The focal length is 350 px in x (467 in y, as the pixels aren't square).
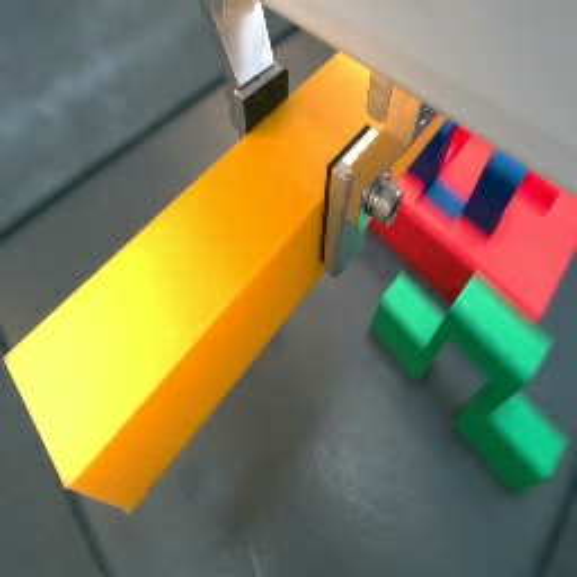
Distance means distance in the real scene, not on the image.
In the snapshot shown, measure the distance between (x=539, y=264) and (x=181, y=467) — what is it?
0.355 metres

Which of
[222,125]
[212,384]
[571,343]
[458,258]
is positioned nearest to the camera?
[212,384]

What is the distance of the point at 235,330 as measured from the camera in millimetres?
115

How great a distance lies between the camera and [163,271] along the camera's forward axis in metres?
0.108

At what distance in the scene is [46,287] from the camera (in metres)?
0.374

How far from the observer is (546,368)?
0.345 m

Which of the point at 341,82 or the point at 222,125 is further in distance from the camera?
the point at 222,125

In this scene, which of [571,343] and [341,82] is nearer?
[341,82]

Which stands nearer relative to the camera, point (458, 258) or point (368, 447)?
point (368, 447)

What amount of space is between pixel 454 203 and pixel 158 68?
1.289 ft

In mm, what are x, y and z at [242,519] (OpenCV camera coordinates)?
(-33, 143, 288)

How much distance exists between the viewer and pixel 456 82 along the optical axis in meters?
0.061

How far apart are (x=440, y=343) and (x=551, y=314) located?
178 mm

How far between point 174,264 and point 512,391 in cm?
24.9

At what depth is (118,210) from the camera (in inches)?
16.46

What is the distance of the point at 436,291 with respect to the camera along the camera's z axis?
0.375 meters

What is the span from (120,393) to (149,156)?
41.2 cm

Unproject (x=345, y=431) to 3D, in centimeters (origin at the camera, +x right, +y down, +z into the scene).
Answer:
(5.8, 9.7, 31.8)

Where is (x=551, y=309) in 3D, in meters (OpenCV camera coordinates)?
(0.288, 0.017, 0.372)

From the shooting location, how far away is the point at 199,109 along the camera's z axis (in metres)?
0.495

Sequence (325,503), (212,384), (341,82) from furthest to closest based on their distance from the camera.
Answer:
(325,503) > (341,82) > (212,384)

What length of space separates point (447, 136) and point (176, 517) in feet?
1.156

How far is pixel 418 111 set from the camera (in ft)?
0.331
